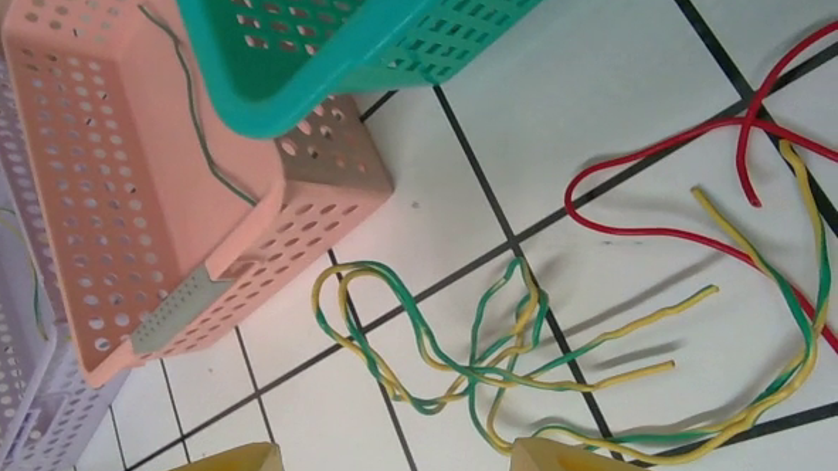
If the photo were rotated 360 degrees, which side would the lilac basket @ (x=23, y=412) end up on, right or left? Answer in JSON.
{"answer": "left"}
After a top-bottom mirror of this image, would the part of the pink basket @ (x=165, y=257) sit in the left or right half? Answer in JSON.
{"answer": "left"}
